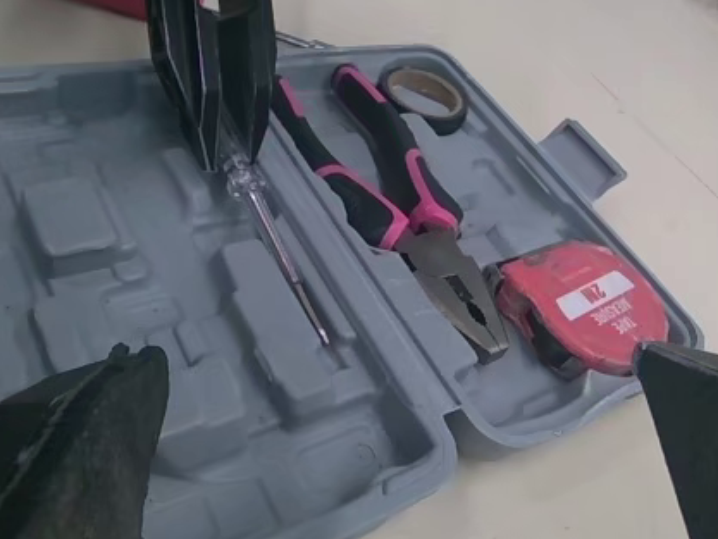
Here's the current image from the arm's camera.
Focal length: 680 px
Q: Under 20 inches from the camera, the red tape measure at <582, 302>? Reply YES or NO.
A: YES
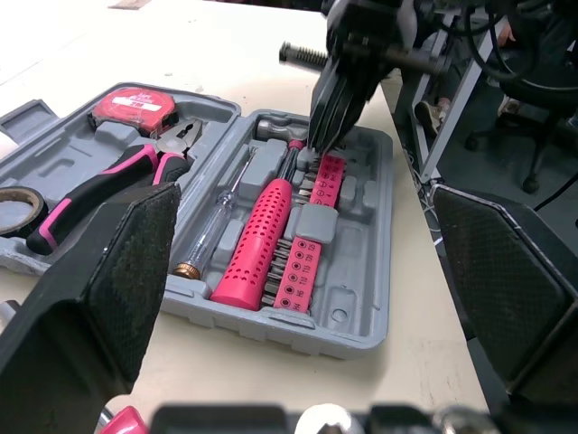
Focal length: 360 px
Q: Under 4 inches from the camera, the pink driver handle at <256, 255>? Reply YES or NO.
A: NO
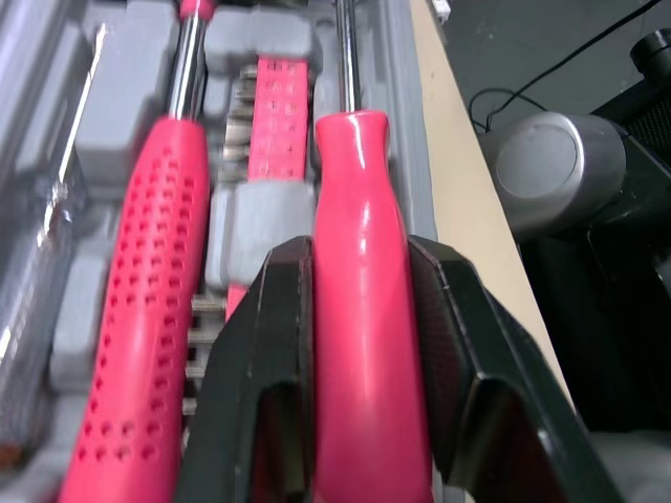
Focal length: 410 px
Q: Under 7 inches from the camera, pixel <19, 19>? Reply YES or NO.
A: YES
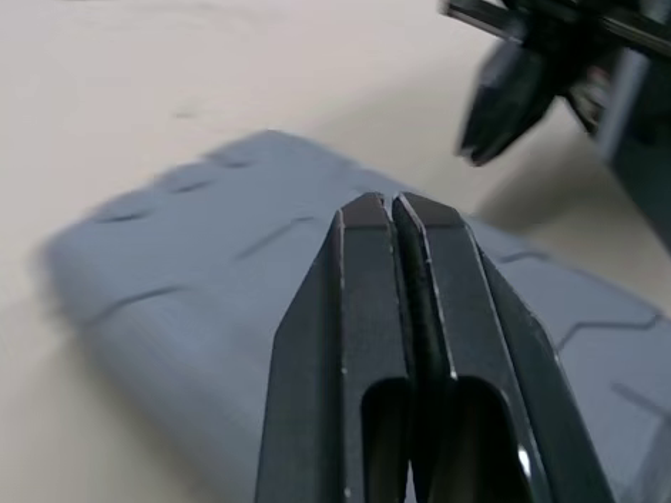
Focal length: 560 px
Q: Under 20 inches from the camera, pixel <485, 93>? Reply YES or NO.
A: YES
